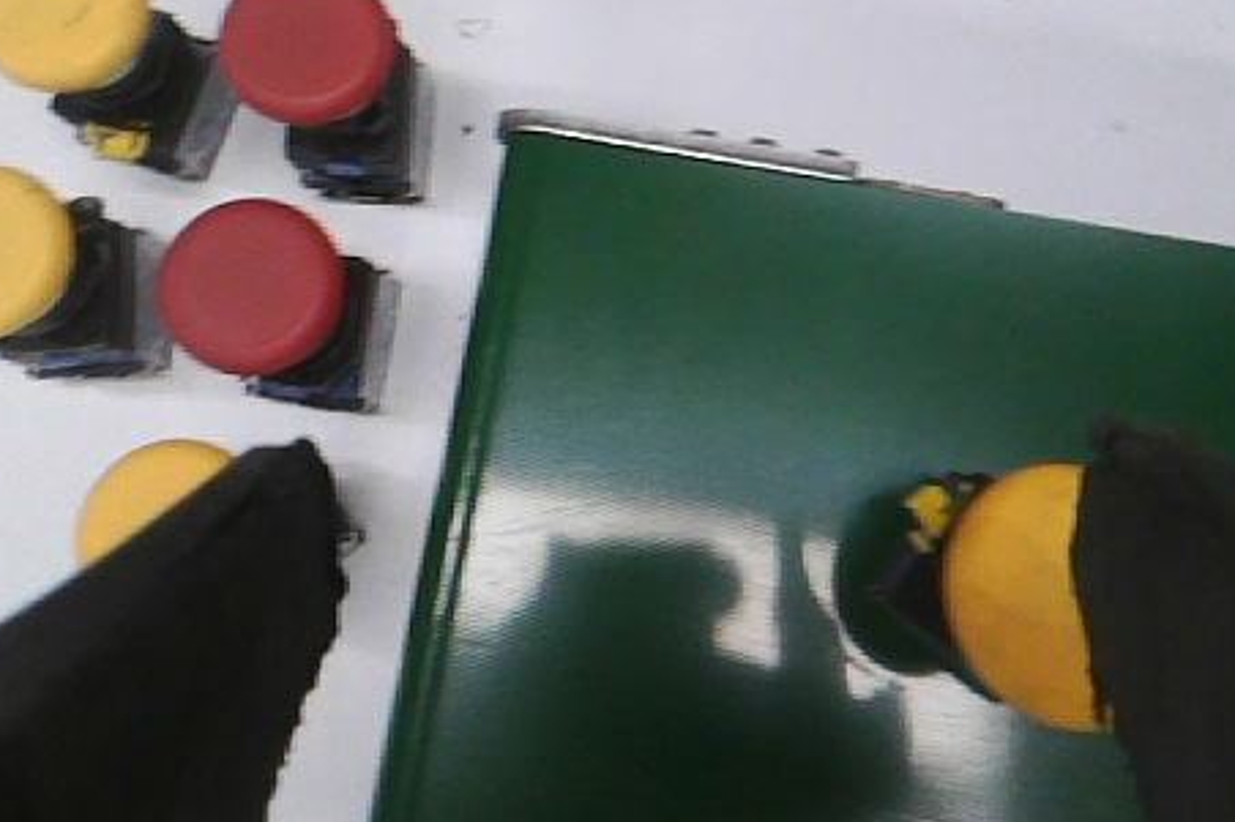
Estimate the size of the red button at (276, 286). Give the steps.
Physical size ≈ 3.8 cm
Opposite edges: (159, 286), (345, 286)
Size in the image = 345 − 159 = 186 px
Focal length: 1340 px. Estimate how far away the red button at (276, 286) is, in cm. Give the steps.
Distance = focal length × physical size / size in the image = 1340 × 3.8 / 186 = 27.4 cm
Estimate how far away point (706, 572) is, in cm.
27.5
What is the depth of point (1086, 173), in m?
0.37
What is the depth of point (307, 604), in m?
0.11
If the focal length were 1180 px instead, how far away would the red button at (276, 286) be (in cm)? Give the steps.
Distance = focal length × physical size / size in the image = 1180 × 3.8 / 186 = 24.1 cm
